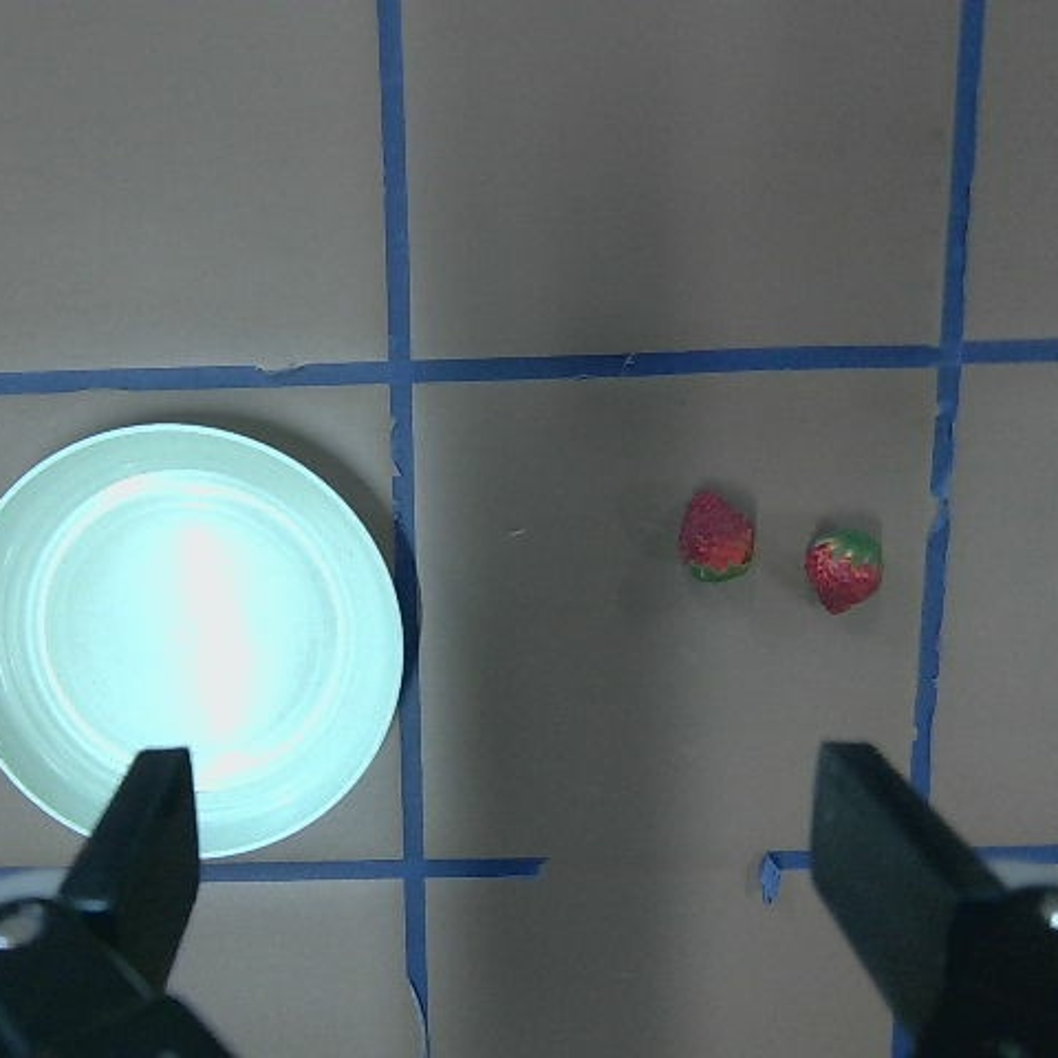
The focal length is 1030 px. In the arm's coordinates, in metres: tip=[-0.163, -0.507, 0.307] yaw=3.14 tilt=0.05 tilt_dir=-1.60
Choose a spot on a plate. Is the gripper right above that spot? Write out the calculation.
Plate: at (173, 585)
Spot straight below the gripper: (468, 505)
Gap right in the image ≈ -0.133 m
Gap up in the image ≈ -0.033 m
Image right, in the arm's axes = (cos(yaw), sin(yaw)) = (cos(3.14), sin(3.14)) = (-1.000, 0.002)
Image up, in the arm's axes = (-sin(yaw), cos(yaw)) = (-0.002, -1.000)
Move = gap right × image right + gap up × image up = -0.133 × (-1.000, 0.002) + (-0.033) × (-0.002, -1.000) = (0.133, 0.033) m
Target = tip + move = (-0.163, -0.507) + (0.133, 0.033) = (-0.030, -0.474) m
Length of the move = √(0.133² + 0.033²) = 0.137 m
Lined up (within 0.02 m)? 0.137 ≥ 0.02, so no
